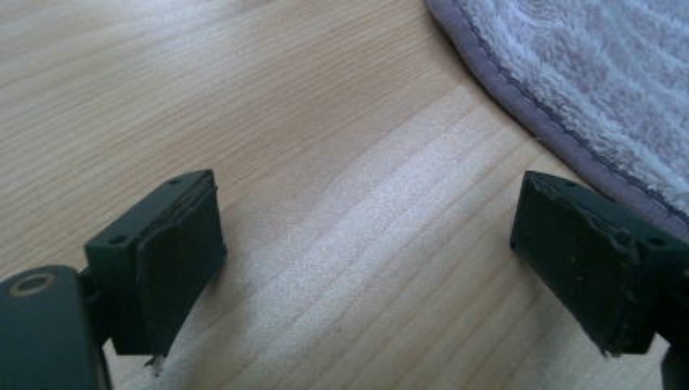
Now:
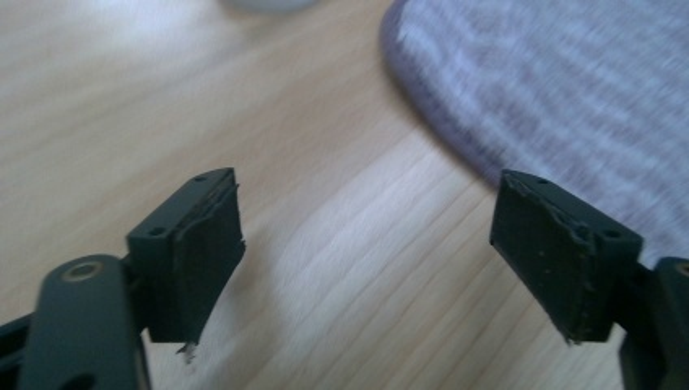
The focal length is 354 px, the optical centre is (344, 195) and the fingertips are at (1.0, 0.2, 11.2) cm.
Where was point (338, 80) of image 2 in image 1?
[380, 28]
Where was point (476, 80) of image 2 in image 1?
[534, 28]
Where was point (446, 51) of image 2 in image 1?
out of view
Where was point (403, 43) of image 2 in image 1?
out of view
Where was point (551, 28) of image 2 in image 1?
out of view
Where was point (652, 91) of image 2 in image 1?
out of view
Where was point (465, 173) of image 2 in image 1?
[518, 129]
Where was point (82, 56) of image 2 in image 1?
out of view
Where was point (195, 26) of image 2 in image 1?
out of view
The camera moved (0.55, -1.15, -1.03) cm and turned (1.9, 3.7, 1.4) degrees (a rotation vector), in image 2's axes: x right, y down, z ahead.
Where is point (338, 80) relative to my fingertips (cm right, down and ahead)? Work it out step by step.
Match in image 1: (380, 28)
Lens distortion: small
Without the rotation = (380, 28) rotated by (-1.9, -3.7, -1.4) degrees = (353, 42)
Disparity in y = 42 − 80 = -38 px
Pixels from centre = 42 − 195 = -153 px
Depth = (focal length × move down − pixels from centre × move ahead) / disparity = (354 × (-1.15) − (-153) × (-1.03)) / (-38) = (-407.1 − 157.59) / (-38) = -564.69 / (-38) = 14.9 cm
Right of the camera = (x − centre x) × depth / focal length = (338 − 344) × 14.9 / 354 = -0.3 cm
Down from the camera = (y − centre y) × depth / focal length = (80 − 195) × 14.9 / 354 = -4.8 cm
From the fingertips = (right, down, depth) − fingertips = (-0.3, -4.8, 14.9) − (1.0, 0.2, 11.2) = (-1.3, -5.0, 3.7) cm
Between the fingers? no
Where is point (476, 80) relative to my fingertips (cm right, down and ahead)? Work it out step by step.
Match in image 1: (534, 28)
Lens distortion: small
Without the rotation = (534, 28) rotated by (-1.9, -3.7, -1.4) degrees = (499, 43)
Disparity in y = 43 − 80 = -37 px
Pixels from centre = 43 − 195 = -152 px
Depth = (focal length × move down − pixels from centre × move ahead) / disparity = (354 × (-1.15) − (-152) × (-1.03)) / (-37) = (-407.1 − 156.56) / (-37) = -563.66 / (-37) = 15.2 cm
Right of the camera = (x − centre x) × depth / focal length = (476 − 344) × 15.2 / 354 = 5.7 cm
Down from the camera = (y − centre y) × depth / focal length = (80 − 195) × 15.2 / 354 = -4.9 cm
From the fingertips = (right, down, depth) − fingertips = (5.7, -4.9, 15.2) − (1.0, 0.2, 11.2) = (4.7, -5.1, 4.0) cm
Between the fingers? no
